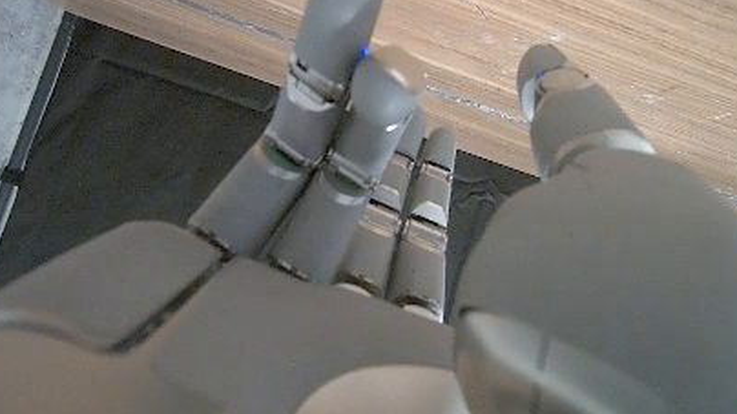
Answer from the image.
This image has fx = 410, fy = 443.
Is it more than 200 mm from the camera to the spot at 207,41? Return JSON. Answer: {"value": true}
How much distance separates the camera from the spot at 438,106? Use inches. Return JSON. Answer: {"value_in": 20.5}
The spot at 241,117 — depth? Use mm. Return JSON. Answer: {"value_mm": 699}
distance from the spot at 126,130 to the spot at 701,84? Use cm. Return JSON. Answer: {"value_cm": 77.5}
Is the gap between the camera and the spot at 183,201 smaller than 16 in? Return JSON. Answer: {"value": false}
